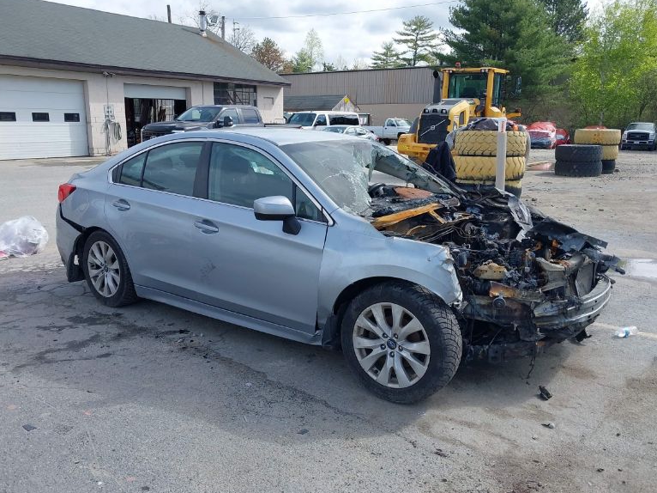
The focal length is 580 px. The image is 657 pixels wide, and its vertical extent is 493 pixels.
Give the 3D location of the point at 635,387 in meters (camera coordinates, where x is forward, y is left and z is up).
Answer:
(4.08, -2.13, -0.98)

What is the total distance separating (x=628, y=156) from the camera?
1089 inches

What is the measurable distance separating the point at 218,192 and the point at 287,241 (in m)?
0.88

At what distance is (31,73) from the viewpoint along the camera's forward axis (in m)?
22.3

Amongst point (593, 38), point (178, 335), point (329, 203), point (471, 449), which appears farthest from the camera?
point (593, 38)

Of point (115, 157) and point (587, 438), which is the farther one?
point (115, 157)

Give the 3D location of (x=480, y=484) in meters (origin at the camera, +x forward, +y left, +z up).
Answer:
(3.03, -0.79, -1.23)

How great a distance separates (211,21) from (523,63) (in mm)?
21408

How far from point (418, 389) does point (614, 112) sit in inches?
1642

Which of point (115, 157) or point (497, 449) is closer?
point (497, 449)

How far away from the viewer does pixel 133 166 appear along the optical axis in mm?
5287

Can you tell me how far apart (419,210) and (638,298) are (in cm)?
295

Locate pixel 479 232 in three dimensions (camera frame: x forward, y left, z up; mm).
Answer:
(4640, -1192, 112)

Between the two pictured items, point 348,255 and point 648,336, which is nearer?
point 348,255

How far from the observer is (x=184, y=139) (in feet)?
16.3

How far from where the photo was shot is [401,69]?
50.0m

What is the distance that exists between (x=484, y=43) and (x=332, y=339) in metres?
42.0

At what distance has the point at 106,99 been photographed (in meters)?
25.1

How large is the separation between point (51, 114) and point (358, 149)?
22.1 meters

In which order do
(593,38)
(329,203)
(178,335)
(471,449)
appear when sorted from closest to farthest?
(471,449), (329,203), (178,335), (593,38)

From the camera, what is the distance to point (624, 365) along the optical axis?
441 centimetres

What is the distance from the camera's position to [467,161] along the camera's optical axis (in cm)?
1111

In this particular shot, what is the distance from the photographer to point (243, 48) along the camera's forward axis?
67273 mm
